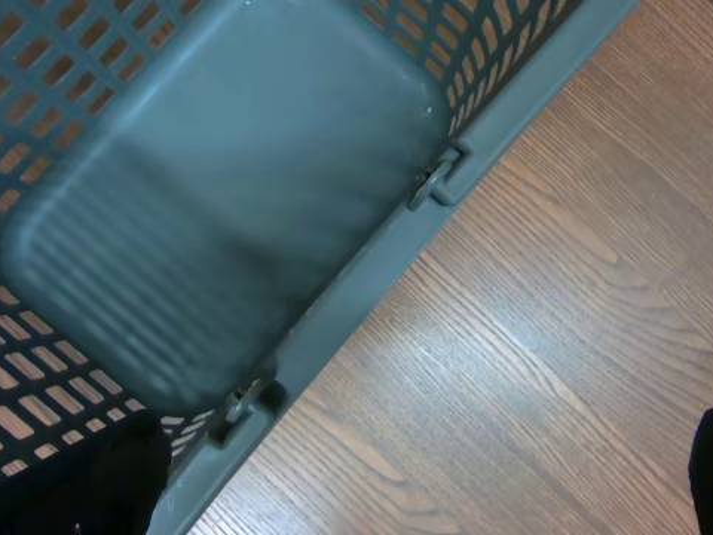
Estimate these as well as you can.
For the log: distance between the basket located at 226,223 and the point at 633,497? [centimetres]

45.4cm

For the log: distance between the point at 349,415 and the point at 707,439? [centimetres]

38.8cm

For the log: distance between the point at 278,177 and the point at 128,241? [centimetres]

14.3cm

For the log: distance between the point at 685,421 and the point at 639,445? [centimetres]

43.2cm

What's the distance from my viewpoint to the point at 633,497? [centimetres]

42.5cm

Is the basket located at 226,223 in front of the point at 707,439, as seen from the camera?

no

